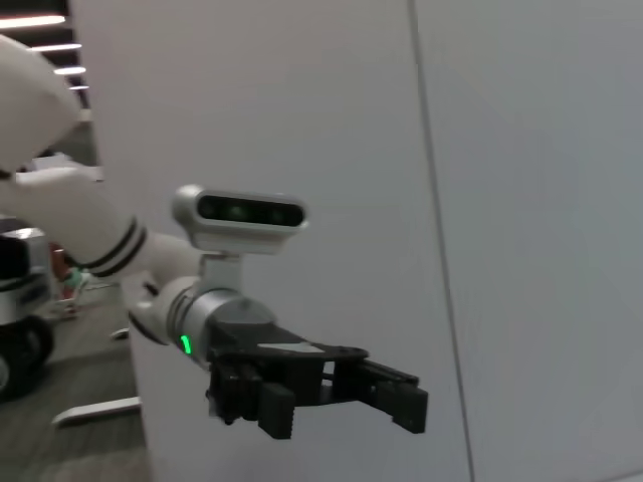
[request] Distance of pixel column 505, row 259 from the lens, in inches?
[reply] roughly 30.3 in
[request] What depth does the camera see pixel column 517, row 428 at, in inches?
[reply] roughly 31.3 in
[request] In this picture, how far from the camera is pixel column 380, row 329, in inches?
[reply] roughly 28.8 in
